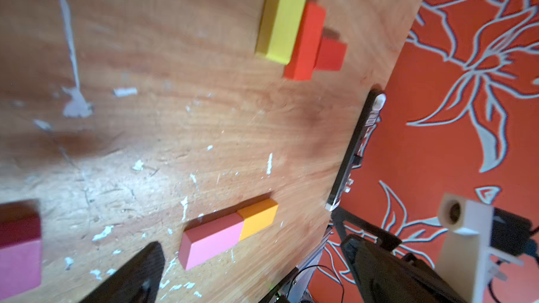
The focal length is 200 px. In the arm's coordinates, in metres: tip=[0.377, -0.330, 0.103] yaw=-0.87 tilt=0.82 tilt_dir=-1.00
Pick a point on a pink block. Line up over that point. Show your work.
Pink block: pixel (213, 237)
Going straight down, the gripper lands at: (176, 170)
Offset right in the picture ≈ 0.010 m
Offset up in the picture ≈ -0.072 m
Picture right, in the arm's axes = (cos(yaw), sin(yaw)) = (cos(-0.87), sin(-0.87)) = (0.645, -0.764)
Picture up, in the arm's axes = (-sin(yaw), cos(yaw)) = (0.764, 0.645)
Move = offset right · picture right + offset up · picture up = 0.010 · (0.645, -0.764) + (-0.072) · (0.764, 0.645) = (-0.049, -0.054) m
Goal = tip + move = (0.377, -0.330) + (-0.049, -0.054) = (0.328, -0.384) m
Length of the move = √((-0.049)² + (-0.054)²) = 0.073 m
Lined up before the move (within 0.02 m)? 0.073 ≥ 0.02, so no
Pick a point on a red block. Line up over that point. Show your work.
Red block: pixel (298, 70)
Going straight down, the gripper lands at: (176, 170)
Offset right in the picture ≈ 0.117 m
Offset up in the picture ≈ 0.048 m
Picture right, in the arm's axes = (cos(yaw), sin(yaw)) = (cos(-0.87), sin(-0.87)) = (0.645, -0.764)
Picture up, in the arm's axes = (-sin(yaw), cos(yaw)) = (0.764, 0.645)
Move = offset right · picture right + offset up · picture up = 0.117 · (0.645, -0.764) + 0.048 · (0.764, 0.645) = (0.112, -0.058) m
Goal = tip + move = (0.377, -0.330) + (0.112, -0.058) = (0.489, -0.388) m
Length of the move = √(0.112² + (-0.058)²) = 0.126 m
Lined up before the move (within 0.02 m)? 0.126 ≥ 0.02, so no
